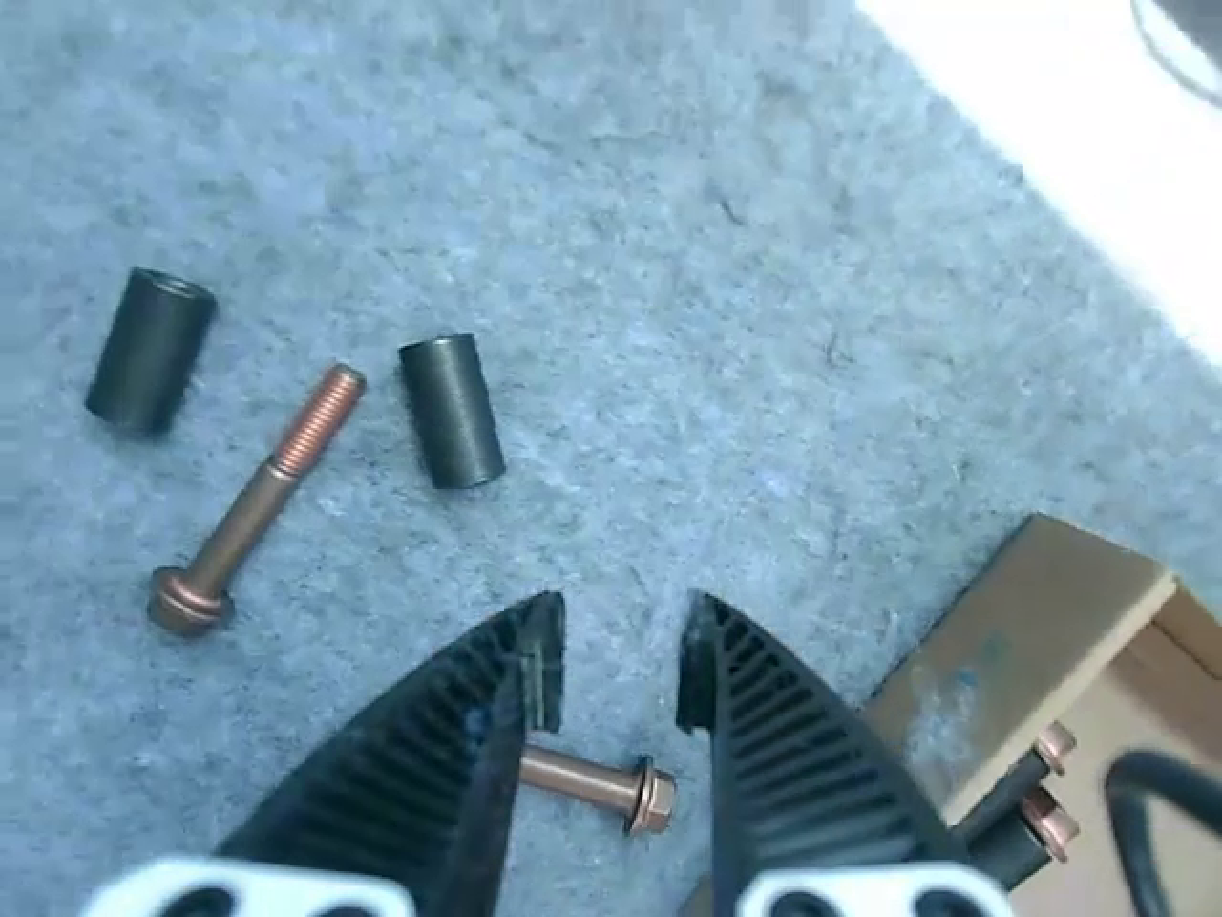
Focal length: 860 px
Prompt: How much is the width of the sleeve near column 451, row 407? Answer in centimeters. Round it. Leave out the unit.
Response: 2

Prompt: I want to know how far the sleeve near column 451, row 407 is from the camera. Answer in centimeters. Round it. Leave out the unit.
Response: 20

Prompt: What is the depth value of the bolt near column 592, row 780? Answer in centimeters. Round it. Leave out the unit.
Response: 22

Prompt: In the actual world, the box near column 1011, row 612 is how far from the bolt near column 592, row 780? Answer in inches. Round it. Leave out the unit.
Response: 4

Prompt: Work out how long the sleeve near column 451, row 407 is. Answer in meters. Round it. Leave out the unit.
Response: 0.04

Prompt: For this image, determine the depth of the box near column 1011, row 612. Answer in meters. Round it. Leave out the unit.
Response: 0.21

